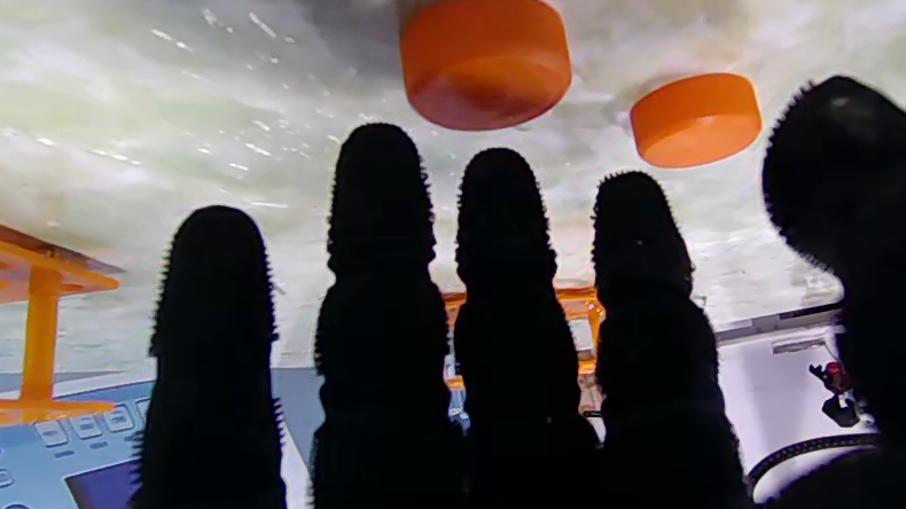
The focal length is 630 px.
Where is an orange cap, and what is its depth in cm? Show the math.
Pixel: (485, 46)
Opposite edges: (403, 70), (568, 50)
Apparent size = sqrt((568 - 403)^2 + (70 - 50)^2) = 166 px
Actual size ≈ 3.2 cm
Distance = focal length * actual size / apparent size = 630 * 3.2 / 166 = 12.1 cm
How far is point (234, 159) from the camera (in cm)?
16.7
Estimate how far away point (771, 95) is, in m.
0.176
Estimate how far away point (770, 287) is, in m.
0.594
